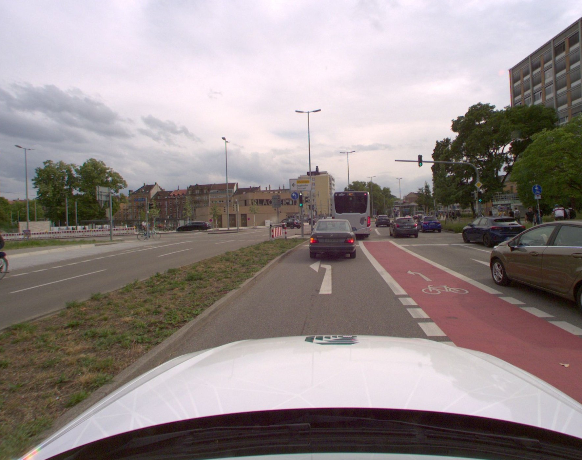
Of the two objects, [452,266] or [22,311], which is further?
[452,266]

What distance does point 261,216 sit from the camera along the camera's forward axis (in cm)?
7349

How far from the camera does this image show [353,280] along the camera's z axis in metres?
7.42

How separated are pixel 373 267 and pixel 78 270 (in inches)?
384

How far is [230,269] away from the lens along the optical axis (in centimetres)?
892

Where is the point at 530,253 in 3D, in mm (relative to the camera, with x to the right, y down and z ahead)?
(4312, 427, 5274)

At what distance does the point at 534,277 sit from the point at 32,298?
9.69 meters

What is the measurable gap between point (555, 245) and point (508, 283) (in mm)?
1481

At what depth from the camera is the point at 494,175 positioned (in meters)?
46.5

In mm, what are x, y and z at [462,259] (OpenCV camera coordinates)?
(5785, 996, 10120)

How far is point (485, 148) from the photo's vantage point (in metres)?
46.4

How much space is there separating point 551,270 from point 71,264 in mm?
15631

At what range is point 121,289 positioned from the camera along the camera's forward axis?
674cm

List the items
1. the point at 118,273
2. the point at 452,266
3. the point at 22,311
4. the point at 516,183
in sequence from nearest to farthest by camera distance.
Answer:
the point at 22,311 → the point at 452,266 → the point at 118,273 → the point at 516,183

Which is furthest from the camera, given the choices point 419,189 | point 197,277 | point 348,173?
point 419,189

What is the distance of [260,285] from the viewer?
7.34 metres

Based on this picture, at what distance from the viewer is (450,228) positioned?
90.6 feet

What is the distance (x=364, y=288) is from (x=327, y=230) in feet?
14.7

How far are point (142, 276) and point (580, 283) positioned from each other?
9.31 metres

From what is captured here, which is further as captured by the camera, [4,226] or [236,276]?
[4,226]

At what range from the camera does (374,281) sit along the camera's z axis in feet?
23.9

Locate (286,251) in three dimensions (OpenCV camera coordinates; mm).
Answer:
(-115, 850, 12932)

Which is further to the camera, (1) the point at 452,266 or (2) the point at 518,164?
(2) the point at 518,164
